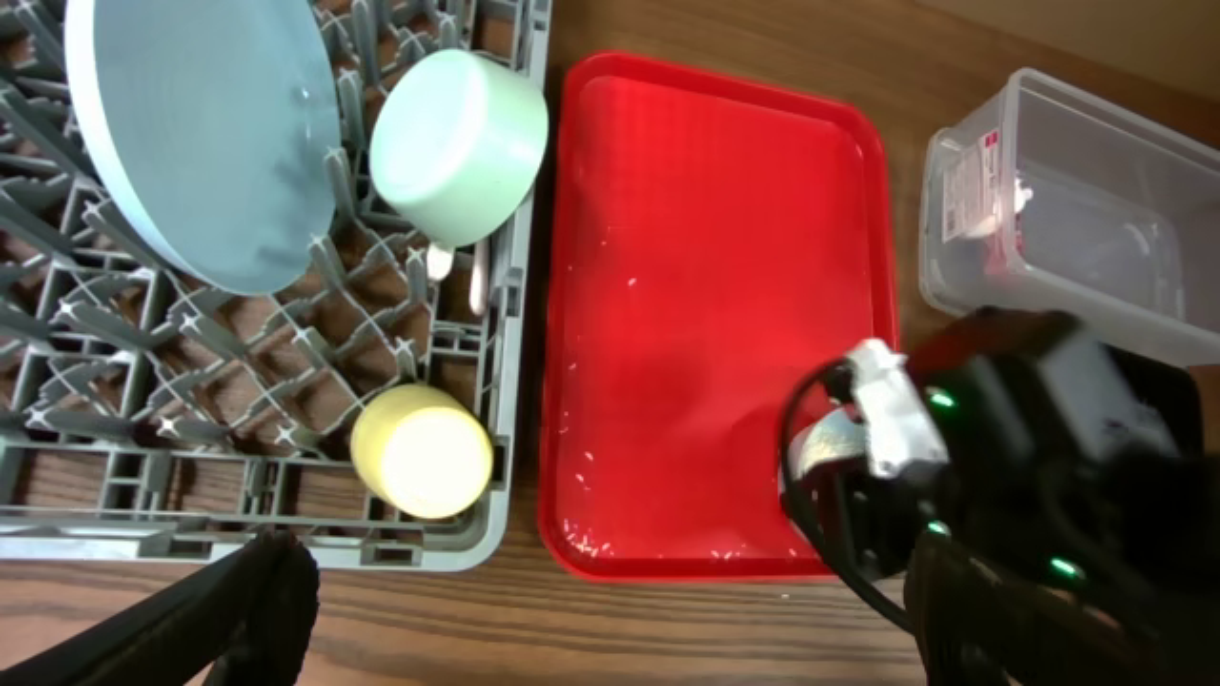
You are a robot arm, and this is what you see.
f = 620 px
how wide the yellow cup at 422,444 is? 5.8 centimeters
